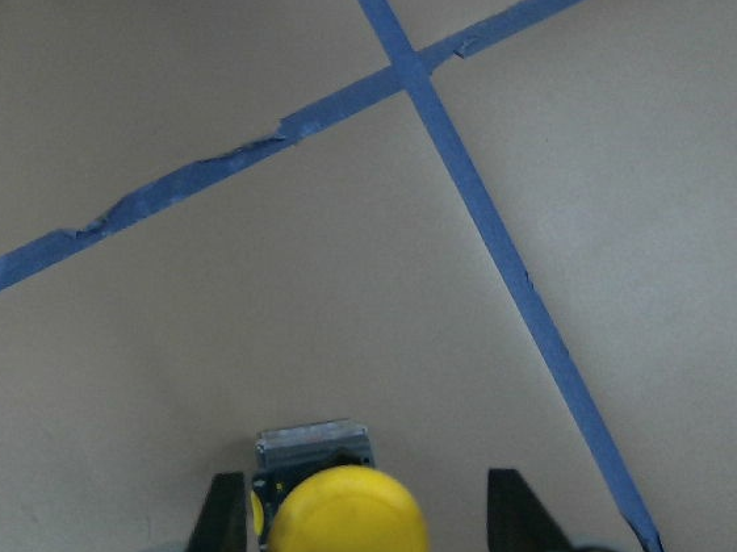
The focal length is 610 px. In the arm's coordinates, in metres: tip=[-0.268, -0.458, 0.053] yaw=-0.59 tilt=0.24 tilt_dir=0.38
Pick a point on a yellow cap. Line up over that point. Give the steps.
Yellow cap: at (350, 531)
Where the gripper would land: (364, 501)
Offset right in the image ≈ -0.007 m
Offset up in the image ≈ 0.000 m
Image right, in the arm's axes = (cos(yaw), sin(yaw)) = (cos(-0.59), sin(-0.59)) = (0.831, -0.556)
Image up, in the arm's axes = (-sin(yaw), cos(yaw)) = (0.556, 0.831)
Move = offset right * image right + offset up * image up = -0.007 * (0.831, -0.556) + 0.000 * (0.556, 0.831) = (-0.006, 0.004) m
Goal = tip + move = (-0.268, -0.458) + (-0.006, 0.004) = (-0.274, -0.454) m
Length of the move = sqrt((-0.006)^2 + 0.004^2) = 0.007 m
Lined up to begin with (within 0.02 m)? 0.007 < 0.02, so yes
